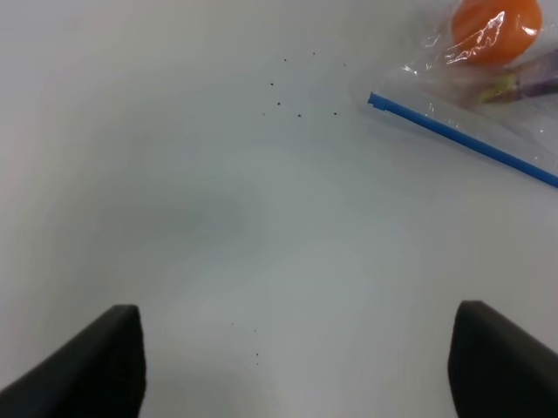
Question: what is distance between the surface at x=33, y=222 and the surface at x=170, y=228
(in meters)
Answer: approx 0.092m

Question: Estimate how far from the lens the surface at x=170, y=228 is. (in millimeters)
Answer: Somewhere near 358mm.

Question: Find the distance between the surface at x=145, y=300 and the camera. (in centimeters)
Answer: Around 33.4cm.

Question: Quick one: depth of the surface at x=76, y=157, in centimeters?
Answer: Looks like 37.9cm.

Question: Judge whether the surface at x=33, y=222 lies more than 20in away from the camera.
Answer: No

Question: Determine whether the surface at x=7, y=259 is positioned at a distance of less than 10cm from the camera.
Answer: No

